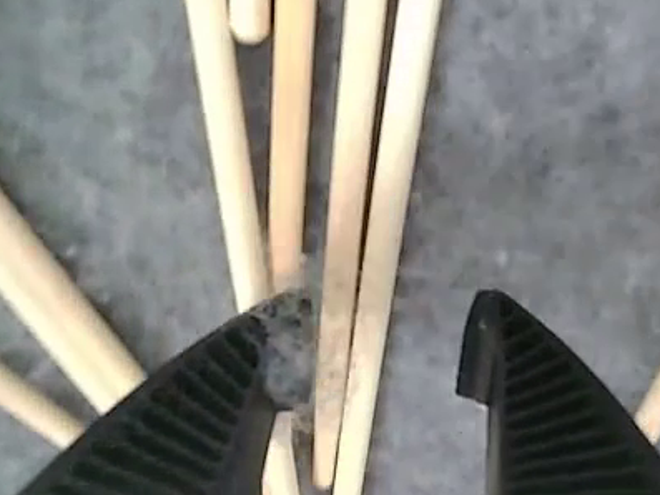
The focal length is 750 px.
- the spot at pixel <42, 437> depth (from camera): 156 millimeters
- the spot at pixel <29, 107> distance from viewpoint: 118 millimeters
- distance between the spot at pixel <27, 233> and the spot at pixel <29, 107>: 22 millimeters
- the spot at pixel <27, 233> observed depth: 127 millimeters
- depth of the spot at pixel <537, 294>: 132 millimeters
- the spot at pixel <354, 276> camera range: 127 millimeters
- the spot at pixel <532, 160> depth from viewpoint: 118 millimeters
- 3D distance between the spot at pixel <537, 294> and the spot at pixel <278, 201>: 49 millimeters
